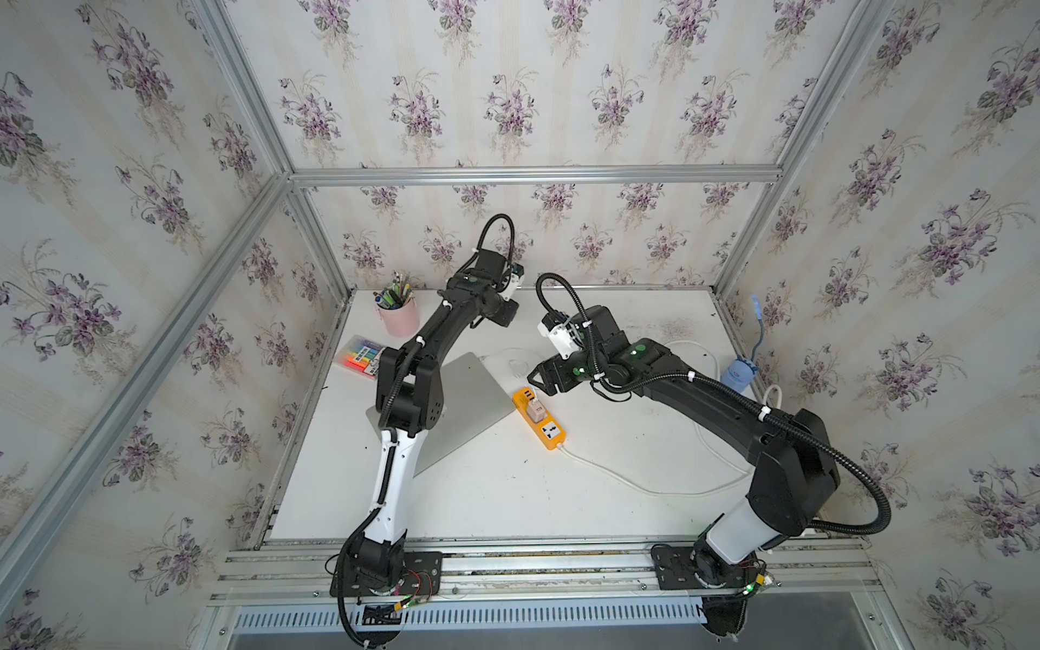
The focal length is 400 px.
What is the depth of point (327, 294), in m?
1.178
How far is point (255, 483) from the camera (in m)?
0.849
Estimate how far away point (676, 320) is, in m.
1.150
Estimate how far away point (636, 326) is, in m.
1.139
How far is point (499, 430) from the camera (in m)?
0.925
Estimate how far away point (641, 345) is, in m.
0.615
